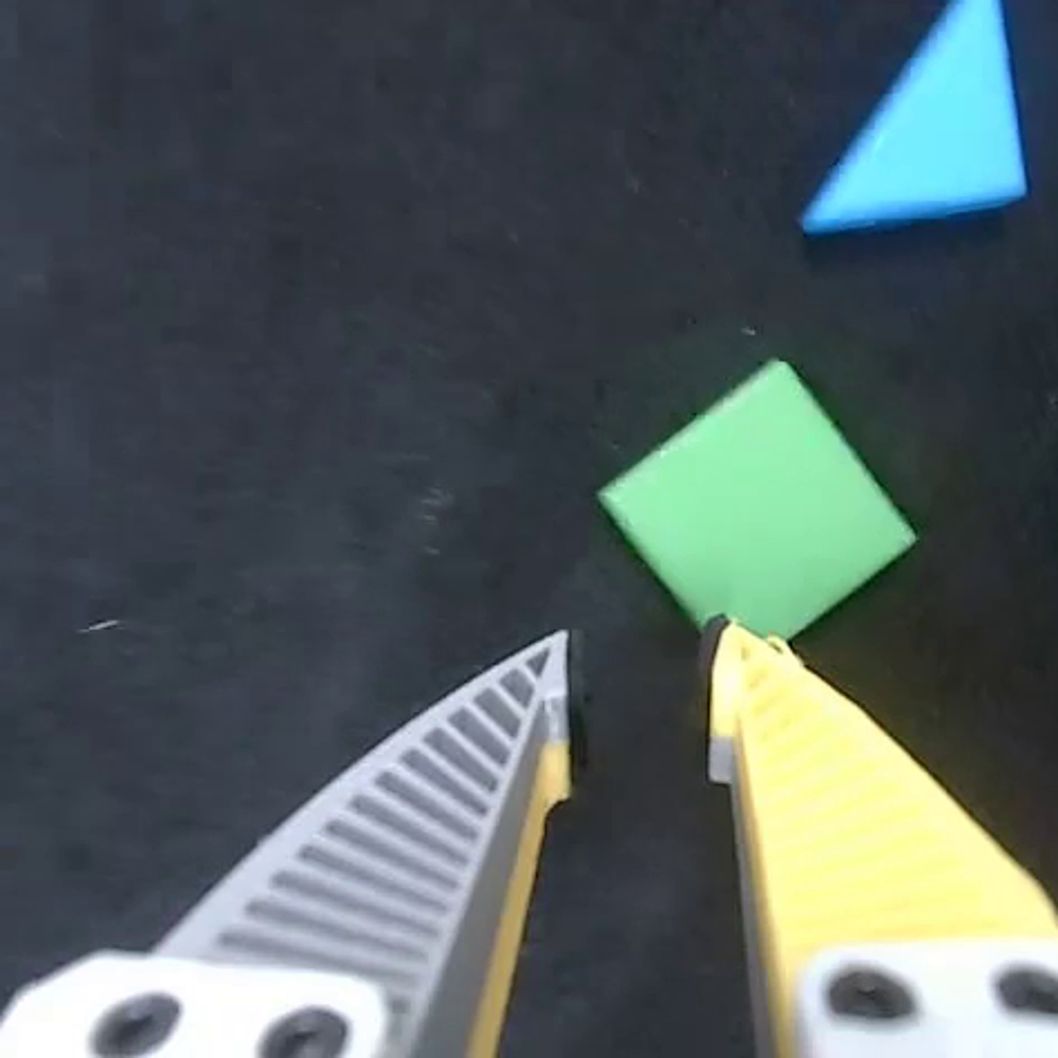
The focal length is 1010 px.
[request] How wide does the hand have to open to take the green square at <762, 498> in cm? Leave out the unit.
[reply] 3.5
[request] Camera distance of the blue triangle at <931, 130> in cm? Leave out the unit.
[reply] 15.5
